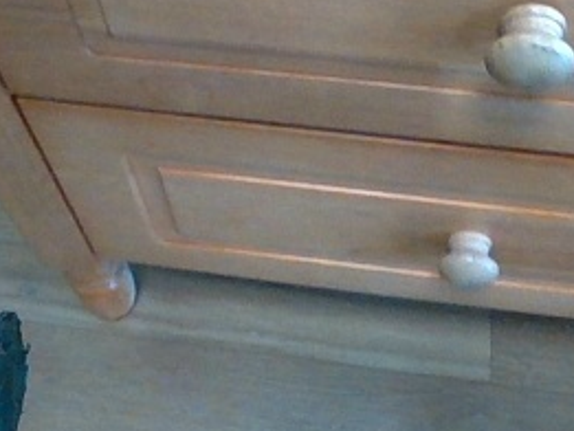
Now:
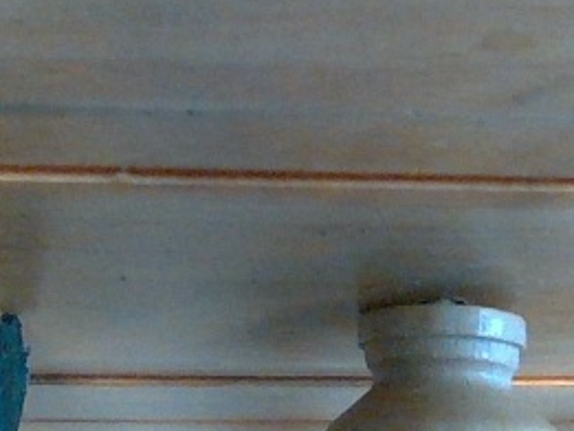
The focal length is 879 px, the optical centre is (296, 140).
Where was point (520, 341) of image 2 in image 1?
[560, 34]
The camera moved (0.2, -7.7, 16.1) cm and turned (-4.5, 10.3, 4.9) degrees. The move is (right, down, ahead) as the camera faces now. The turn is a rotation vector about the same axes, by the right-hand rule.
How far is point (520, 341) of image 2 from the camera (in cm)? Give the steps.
In image 1: (560, 34)
Lens distortion: small
With the camera's turn undone = (560, 34) rotated by (4.5, -10.3, -4.9) degrees = (385, -47)
Shift in y = -47 - 341 = -388 px
Pixels from centre = -47 - 140 = -187 px
Depth = (focal length × move down - pixels from centre × move ahead) / shift = (879 × (-7.7) - (-187) × 16.1) / (-388) = (-6768.3 - (-3010.7)) / (-388) = -3757.6 / (-388) = 9.7 cm
